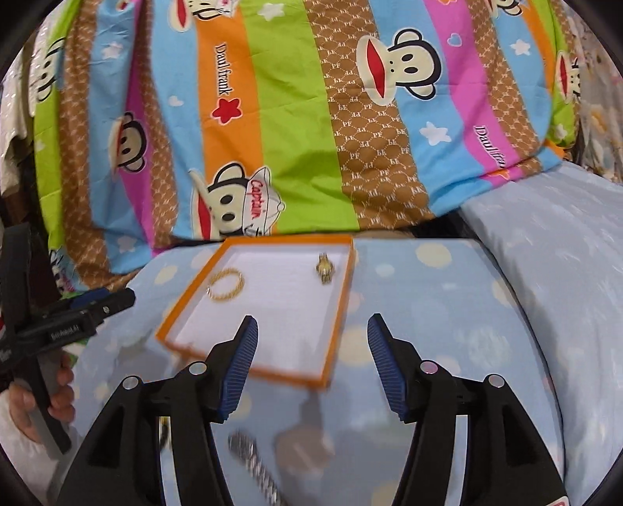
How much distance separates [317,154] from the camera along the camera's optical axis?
1.420 ft

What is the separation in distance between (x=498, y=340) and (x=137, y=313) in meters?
0.511

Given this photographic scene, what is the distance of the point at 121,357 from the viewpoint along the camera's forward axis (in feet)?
0.832

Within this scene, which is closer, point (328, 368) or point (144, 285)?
point (328, 368)

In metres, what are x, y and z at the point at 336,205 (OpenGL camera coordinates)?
(0.047, 0.090, -0.455)

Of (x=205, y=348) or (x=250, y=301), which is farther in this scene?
(x=250, y=301)

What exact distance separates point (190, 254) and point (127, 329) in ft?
0.636

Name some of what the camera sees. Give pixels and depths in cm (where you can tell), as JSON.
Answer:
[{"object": "gold watch", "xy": [325, 267], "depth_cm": 31.6}, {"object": "pale blue pillow", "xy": [554, 272]}, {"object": "orange-rimmed white tray", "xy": [343, 295], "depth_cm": 25.4}, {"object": "gold bangle", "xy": [226, 285]}, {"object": "silver link band", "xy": [254, 464]}]

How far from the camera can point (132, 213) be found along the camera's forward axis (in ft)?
1.767

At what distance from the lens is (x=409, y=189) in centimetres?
37.0

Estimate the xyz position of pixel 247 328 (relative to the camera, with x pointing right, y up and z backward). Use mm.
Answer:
(-29, -34, -102)

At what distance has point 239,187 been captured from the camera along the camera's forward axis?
0.477 metres

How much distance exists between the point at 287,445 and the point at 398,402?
15.1cm

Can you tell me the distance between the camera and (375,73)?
0.396 metres

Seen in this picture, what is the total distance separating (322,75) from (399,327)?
0.498 metres

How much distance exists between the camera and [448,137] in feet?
1.287

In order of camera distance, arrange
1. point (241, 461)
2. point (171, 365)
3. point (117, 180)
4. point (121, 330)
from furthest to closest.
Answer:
1. point (117, 180)
2. point (121, 330)
3. point (171, 365)
4. point (241, 461)

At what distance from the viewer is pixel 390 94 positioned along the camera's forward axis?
0.410 m
